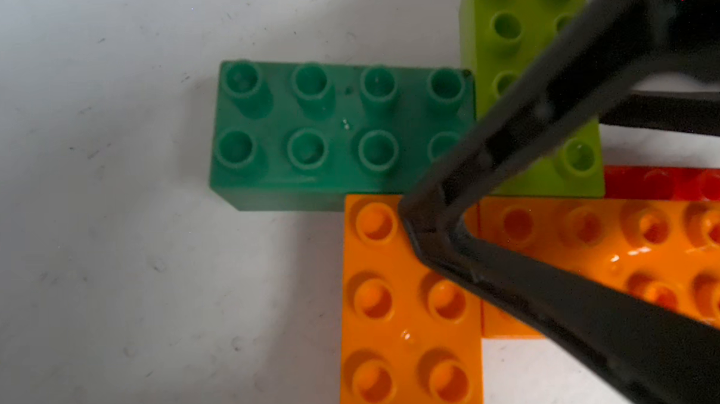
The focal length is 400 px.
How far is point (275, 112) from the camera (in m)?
0.099
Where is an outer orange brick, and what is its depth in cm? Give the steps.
Location: (413, 334)
Edge pixels: (341, 351), (481, 351)
Apparent span = 481 - 341 = 140 px
Physical span ~ 3.1 cm
Depth = focal length * physical span / apparent span = 400 * 3.1 / 140 = 8.9 cm
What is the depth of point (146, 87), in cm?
13.6
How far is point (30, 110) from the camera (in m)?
0.132
